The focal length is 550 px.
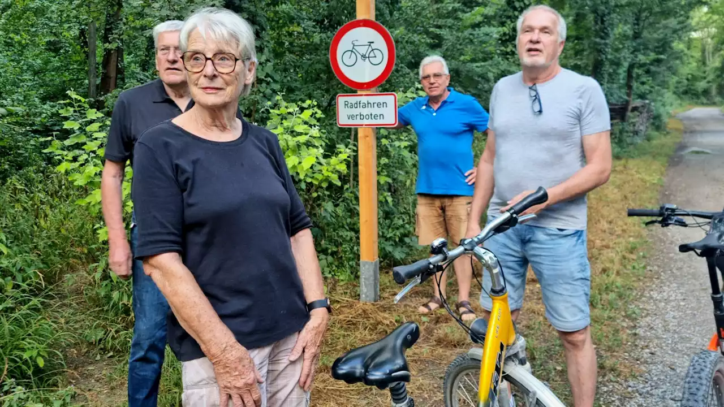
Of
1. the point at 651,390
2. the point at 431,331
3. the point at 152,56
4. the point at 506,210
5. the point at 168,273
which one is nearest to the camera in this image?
the point at 168,273

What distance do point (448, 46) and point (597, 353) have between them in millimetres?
5796

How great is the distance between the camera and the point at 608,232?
7.25 meters

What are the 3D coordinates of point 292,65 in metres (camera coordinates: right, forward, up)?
(-0.70, 5.48, 1.38)

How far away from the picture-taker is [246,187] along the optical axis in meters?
1.68

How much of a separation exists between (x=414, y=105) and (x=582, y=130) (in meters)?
2.22

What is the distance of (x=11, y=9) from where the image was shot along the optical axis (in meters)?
9.60

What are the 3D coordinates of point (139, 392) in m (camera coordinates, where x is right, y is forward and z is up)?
(-1.03, 2.55, -0.88)

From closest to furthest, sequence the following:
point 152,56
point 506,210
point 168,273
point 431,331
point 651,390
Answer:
point 168,273
point 506,210
point 651,390
point 431,331
point 152,56

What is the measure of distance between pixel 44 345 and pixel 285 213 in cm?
239

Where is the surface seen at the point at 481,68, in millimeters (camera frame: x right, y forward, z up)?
(1911, 8812, 2175)

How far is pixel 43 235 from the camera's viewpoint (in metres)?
4.60

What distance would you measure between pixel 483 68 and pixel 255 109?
500 centimetres

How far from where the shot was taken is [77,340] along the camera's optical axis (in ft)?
12.4

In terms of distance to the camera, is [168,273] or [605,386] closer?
[168,273]

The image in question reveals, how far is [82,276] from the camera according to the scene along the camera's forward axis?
4.33 m

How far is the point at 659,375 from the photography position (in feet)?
12.3

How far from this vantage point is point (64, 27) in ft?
34.8

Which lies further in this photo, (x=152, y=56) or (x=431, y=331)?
(x=152, y=56)

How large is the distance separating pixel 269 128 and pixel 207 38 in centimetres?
287

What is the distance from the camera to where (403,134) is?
6383 millimetres

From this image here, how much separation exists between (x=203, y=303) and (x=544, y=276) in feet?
5.80

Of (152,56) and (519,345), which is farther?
(152,56)
